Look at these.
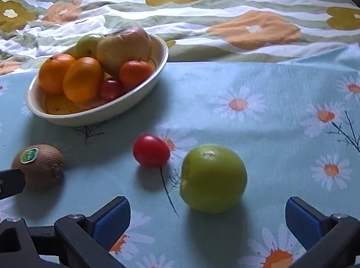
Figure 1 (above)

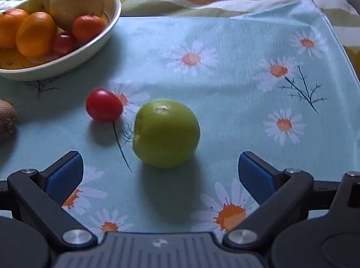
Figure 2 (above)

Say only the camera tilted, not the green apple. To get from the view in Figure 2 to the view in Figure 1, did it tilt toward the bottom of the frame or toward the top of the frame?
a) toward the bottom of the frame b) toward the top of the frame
b
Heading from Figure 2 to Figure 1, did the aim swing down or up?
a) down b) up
b
